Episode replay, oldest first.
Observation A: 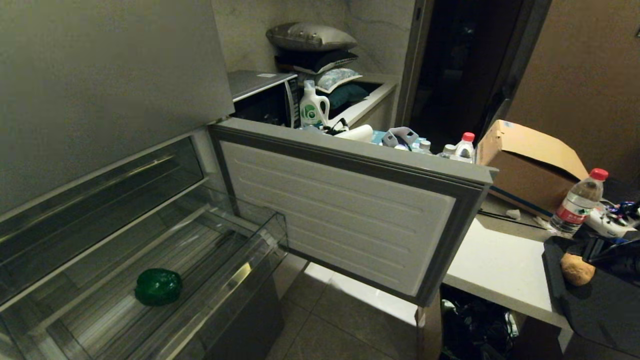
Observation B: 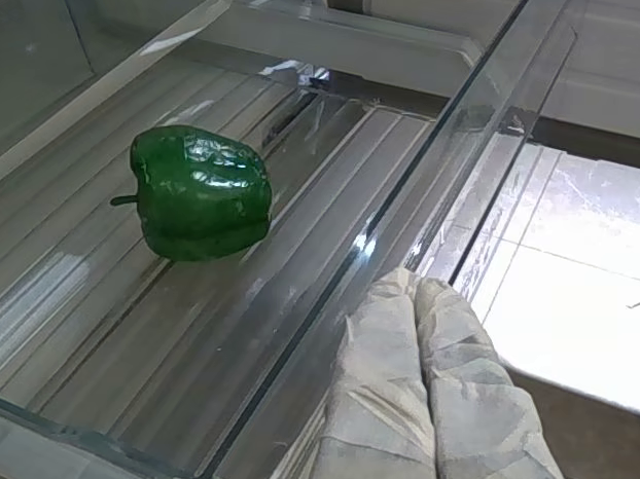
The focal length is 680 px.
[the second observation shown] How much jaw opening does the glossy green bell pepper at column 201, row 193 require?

82 millimetres.

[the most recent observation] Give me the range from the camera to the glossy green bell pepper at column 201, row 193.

391 millimetres.

